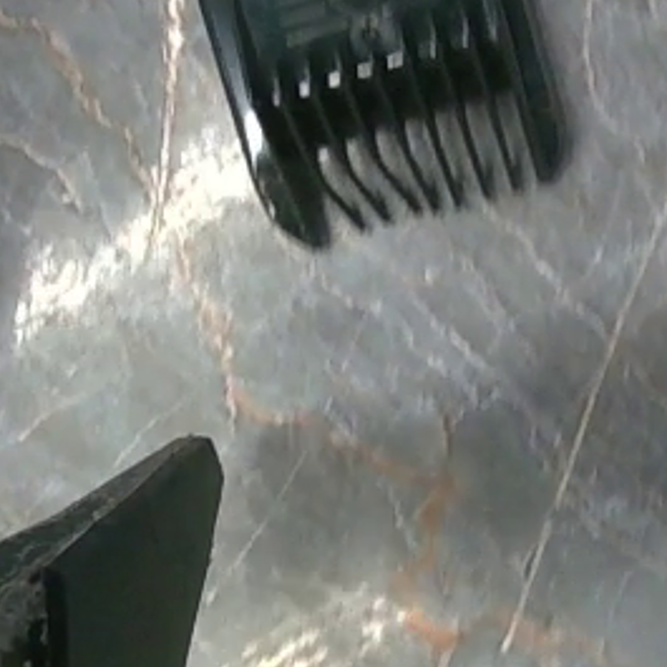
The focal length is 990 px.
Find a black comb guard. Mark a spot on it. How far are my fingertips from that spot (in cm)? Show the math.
Where the fingertips would meet: at (465, 469), depth ≈ 14.9 cm
Black comb guard: at (378, 54), depth ≈ 14.7 cm
Ahead = object depth - fingertip depth = 14.7 - 14.9 = -0.2 cm
Right of the fingertips ≈ -1.3 cm
Down from the fingertips ≈ -6.2 cm
Distance = √(ahead² + right² + down²) = √((-0.2)² + (-1.3)² + (-6.2)²) = 6.3 cm
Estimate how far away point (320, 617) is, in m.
0.168
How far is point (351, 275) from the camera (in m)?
0.162
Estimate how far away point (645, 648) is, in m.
0.164
